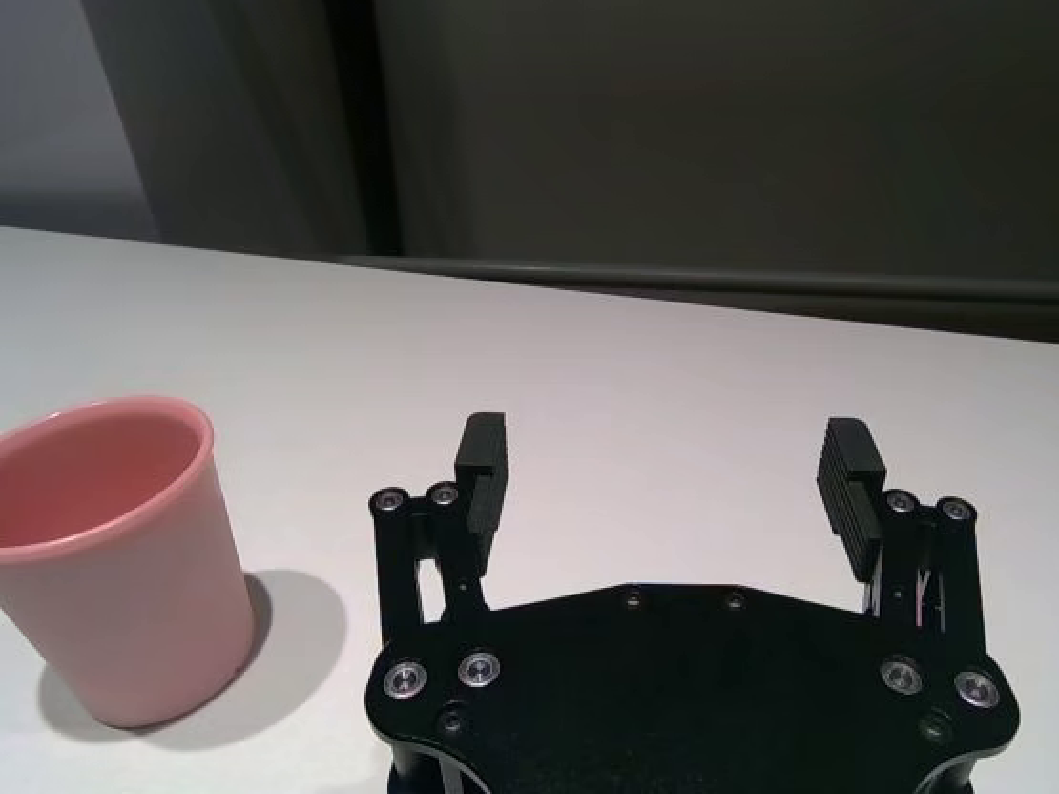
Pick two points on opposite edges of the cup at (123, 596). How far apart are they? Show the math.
Real size ≈ 9.8 cm
Opposite edges: (82, 407), (151, 722)
Size in pixels = √((151 - 82)² + (722 - 407)²) = 322 px
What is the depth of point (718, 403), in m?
0.375
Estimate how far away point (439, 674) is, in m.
0.105
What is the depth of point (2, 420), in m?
0.365
